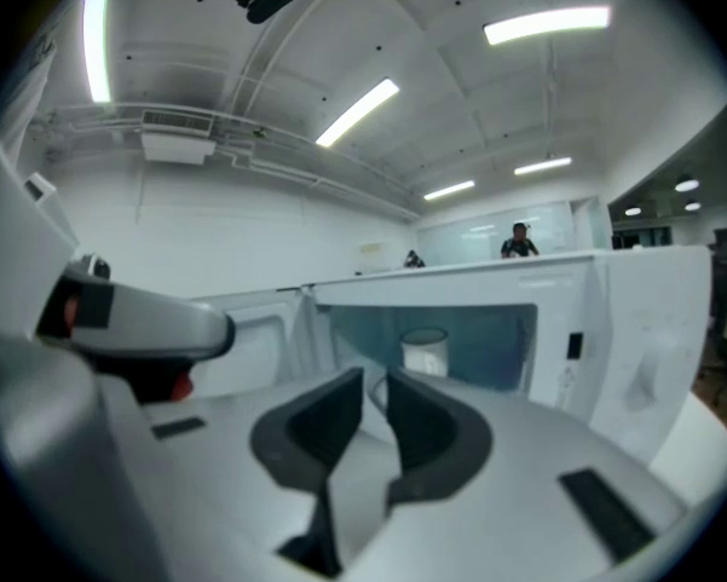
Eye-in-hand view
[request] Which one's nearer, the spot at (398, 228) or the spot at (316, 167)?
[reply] The spot at (316, 167).
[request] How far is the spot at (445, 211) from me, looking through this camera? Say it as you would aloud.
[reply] Four hundred sixty-five centimetres.
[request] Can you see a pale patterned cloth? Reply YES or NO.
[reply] NO.
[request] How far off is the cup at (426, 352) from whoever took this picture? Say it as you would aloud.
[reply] Twenty-one centimetres.
